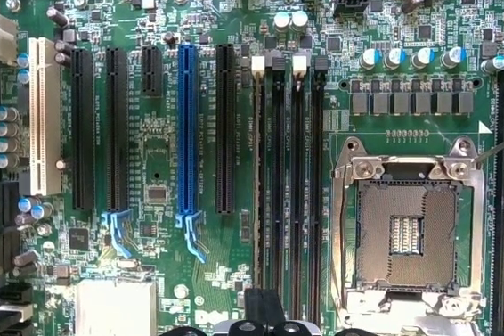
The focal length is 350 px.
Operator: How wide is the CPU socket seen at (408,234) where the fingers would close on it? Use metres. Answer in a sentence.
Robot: The CPU socket seen at (408,234) is approximately 0.079m in width.
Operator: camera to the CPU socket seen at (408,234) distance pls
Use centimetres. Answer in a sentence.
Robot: Seen from the camera, the CPU socket seen at (408,234) lies at a depth of 18.5cm.
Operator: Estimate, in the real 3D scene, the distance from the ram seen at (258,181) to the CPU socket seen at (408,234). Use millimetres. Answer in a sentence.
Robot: The distance of the ram seen at (258,181) from the CPU socket seen at (408,234) is about 87mm.
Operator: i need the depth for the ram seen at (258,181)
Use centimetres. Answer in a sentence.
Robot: The ram seen at (258,181) lies at roughly 17.2cm from the camera.
